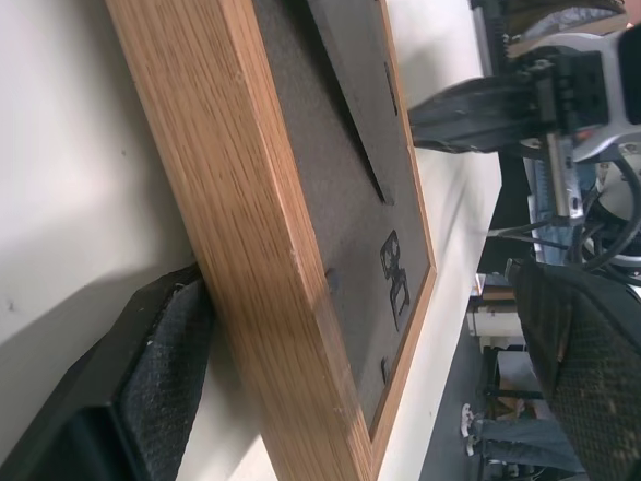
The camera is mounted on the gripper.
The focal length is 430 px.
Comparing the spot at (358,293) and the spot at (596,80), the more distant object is the spot at (596,80).
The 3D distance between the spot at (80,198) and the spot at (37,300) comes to 1.9cm.
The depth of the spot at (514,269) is 9.7cm.
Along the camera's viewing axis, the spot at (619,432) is 6.4cm out.
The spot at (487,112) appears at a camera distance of 19.3cm.
